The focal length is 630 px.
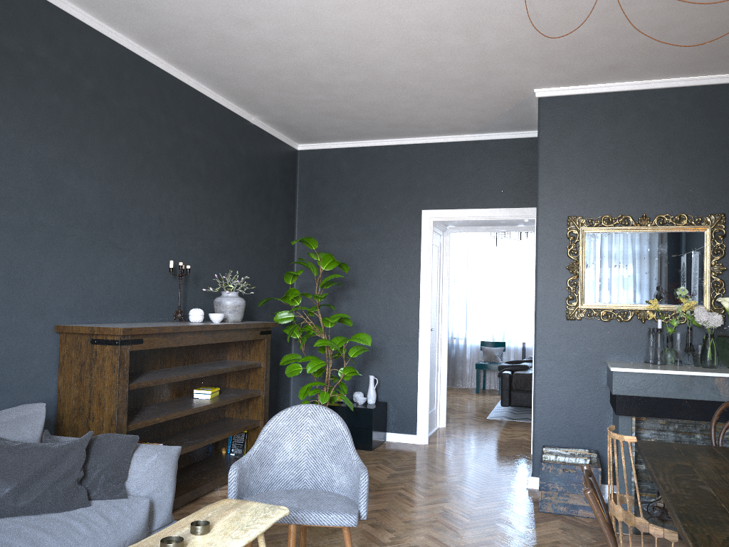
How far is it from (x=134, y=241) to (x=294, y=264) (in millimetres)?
2561

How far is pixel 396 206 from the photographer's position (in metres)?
6.31

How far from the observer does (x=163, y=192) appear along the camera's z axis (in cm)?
447

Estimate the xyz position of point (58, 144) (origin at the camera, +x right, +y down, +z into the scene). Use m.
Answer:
(-1.72, -0.78, 3.55)

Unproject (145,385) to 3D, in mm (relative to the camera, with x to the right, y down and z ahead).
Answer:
(-1281, 597, 3694)

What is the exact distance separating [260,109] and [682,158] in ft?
11.0

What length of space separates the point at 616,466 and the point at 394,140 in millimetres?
4469

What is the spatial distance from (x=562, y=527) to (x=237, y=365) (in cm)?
254

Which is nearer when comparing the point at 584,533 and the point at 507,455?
the point at 584,533

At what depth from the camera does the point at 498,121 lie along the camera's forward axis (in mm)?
5640

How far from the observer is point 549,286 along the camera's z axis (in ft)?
15.5

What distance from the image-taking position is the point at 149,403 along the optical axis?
4288mm

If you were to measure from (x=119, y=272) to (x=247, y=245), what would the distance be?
171 cm

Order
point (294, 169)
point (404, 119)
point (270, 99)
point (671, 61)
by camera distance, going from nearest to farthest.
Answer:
1. point (671, 61)
2. point (270, 99)
3. point (404, 119)
4. point (294, 169)

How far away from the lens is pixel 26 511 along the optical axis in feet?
8.40

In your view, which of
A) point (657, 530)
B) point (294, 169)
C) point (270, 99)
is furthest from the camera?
point (294, 169)

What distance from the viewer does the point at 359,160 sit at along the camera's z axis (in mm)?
6456

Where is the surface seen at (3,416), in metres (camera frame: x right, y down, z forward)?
(-1.68, 0.62, 2.93)

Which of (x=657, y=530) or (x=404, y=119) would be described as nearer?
(x=657, y=530)

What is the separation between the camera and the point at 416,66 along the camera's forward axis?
440cm

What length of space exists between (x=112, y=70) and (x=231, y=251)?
1.83 m

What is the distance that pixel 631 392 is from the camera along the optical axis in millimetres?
3979

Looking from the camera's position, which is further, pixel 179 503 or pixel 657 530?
pixel 179 503
